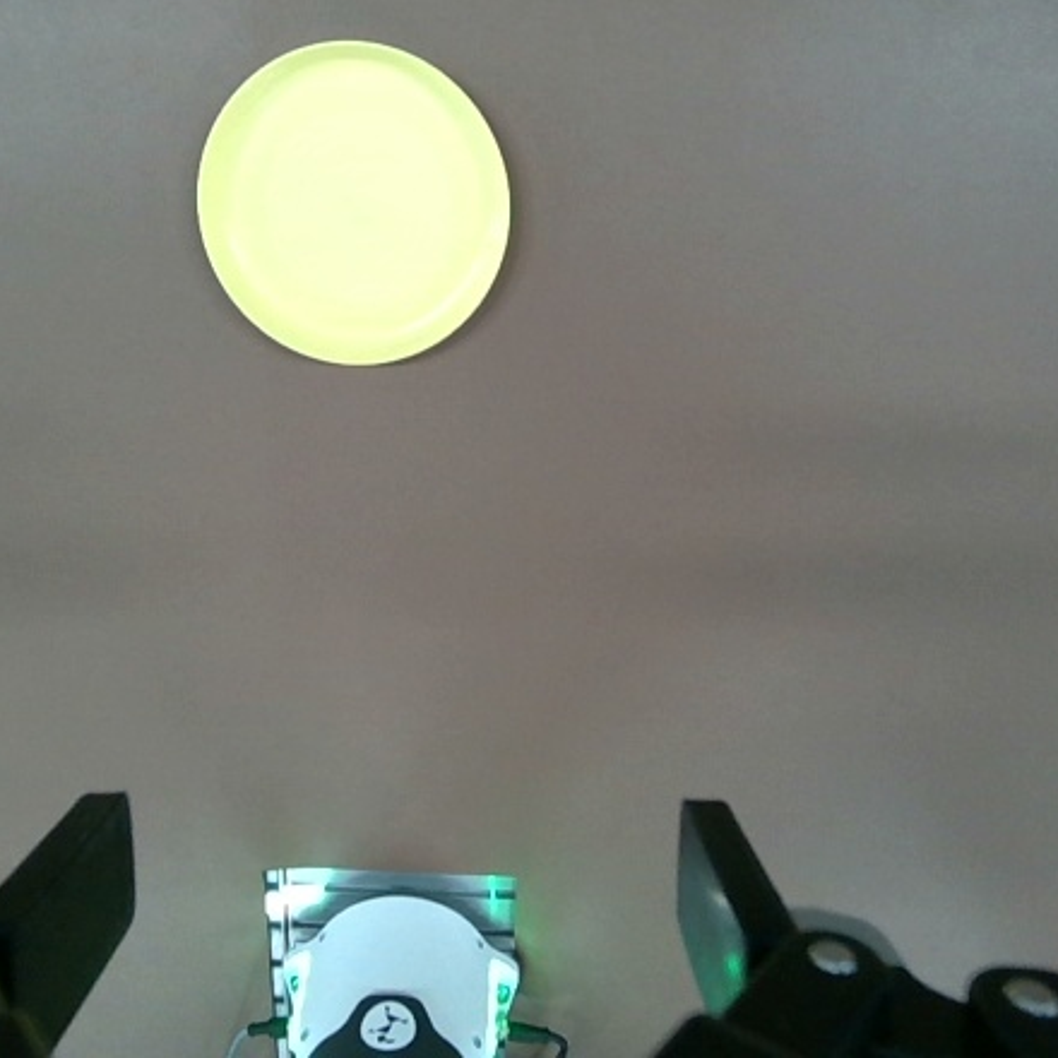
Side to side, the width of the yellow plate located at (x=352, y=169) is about 18.5 centimeters.
